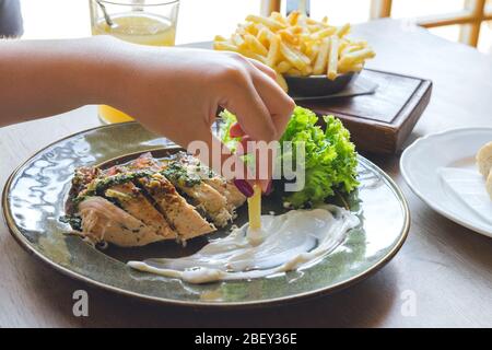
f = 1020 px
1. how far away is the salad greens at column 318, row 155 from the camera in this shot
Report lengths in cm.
Looks like 73.7 cm.
